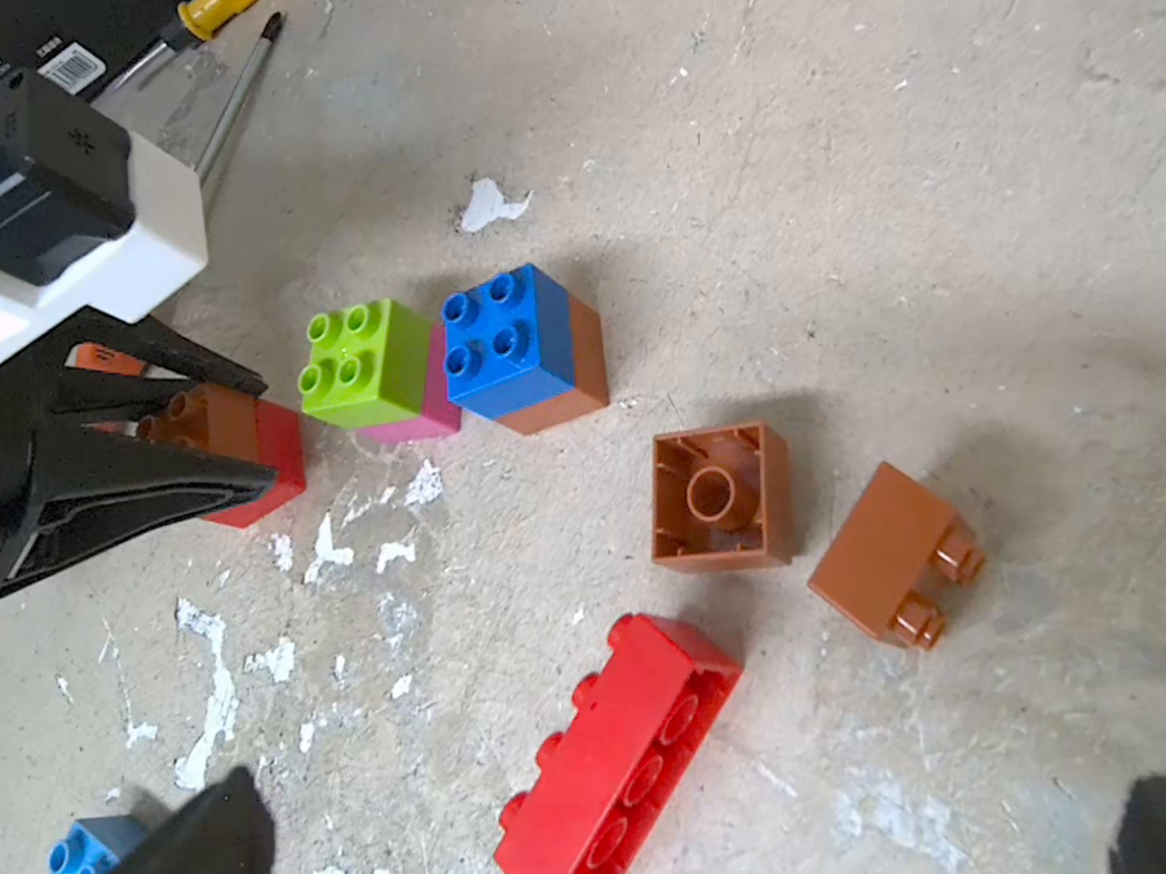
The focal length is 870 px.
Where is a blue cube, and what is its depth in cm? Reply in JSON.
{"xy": [509, 323], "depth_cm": 24.7}
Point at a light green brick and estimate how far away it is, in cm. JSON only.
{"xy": [363, 383], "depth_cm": 26.4}
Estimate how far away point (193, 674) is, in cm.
30.9
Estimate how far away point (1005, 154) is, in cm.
24.3
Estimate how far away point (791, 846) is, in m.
0.21
